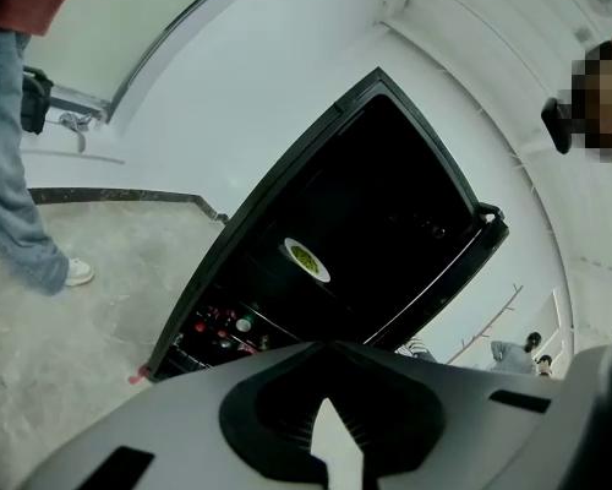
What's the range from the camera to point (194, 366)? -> Estimated at 520 mm.
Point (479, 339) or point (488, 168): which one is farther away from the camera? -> My answer is point (479, 339).
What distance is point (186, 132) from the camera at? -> The camera is 1030 mm from point (186, 132).
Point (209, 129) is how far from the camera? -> 1165 mm, roughly.
